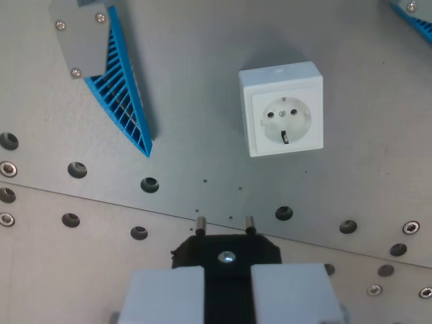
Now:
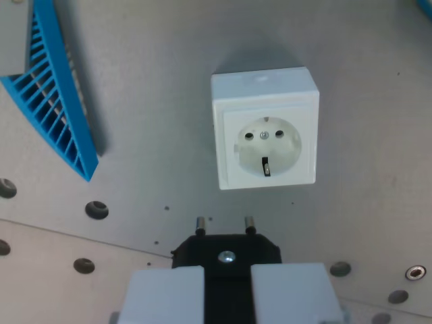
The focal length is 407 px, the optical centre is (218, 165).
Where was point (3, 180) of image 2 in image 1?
[74, 164]
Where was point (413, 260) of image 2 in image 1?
[408, 216]
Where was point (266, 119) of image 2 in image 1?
[284, 99]
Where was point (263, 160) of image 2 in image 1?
[282, 133]
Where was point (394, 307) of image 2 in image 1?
[396, 259]
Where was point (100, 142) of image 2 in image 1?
[153, 129]
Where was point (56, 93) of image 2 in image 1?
[126, 89]
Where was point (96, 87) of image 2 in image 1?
[151, 85]
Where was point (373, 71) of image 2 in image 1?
[363, 61]
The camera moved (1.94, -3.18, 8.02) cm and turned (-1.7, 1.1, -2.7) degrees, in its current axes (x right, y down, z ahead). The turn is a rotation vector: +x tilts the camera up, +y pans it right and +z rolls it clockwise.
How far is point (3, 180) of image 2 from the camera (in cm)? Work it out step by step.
Same point in image 1: (74, 164)
Lens distortion: small
Corrected for the turn = (74, 164) rotated by (1.7, -1.1, 2.7) degrees = (66, 145)
Disparity in x = 66 − 3 = 63 px
Pixels from centre = 66 − 218 = -152 px
Depth = (focal length × move right − pixels from centre × move ahead) ÷ disparity = (407 × 1.94 − (-152) × 8.02) ÷ 63 = (789.58 − (-1219.04)) ÷ 63 = 2008.62 ÷ 63 = 31.9 cm
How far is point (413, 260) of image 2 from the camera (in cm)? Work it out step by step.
Same point in image 1: (408, 216)
Lens distortion: small
Corrected for the turn = (408, 216) rotated by (1.7, -1.1, 2.7) degrees = (396, 212)
Disparity in y = 212 − 260 = -48 px
Pixels from centre = 212 − 165 = 47 px
Depth = (focal length × move down − pixels from centre × move ahead) ÷ disparity = (407 × (-3.18) − 47 × 8.02) ÷ (-48) = (-1294.26 − 376.94) ÷ (-48) = -1671.2 ÷ (-48) = 34.8 cm
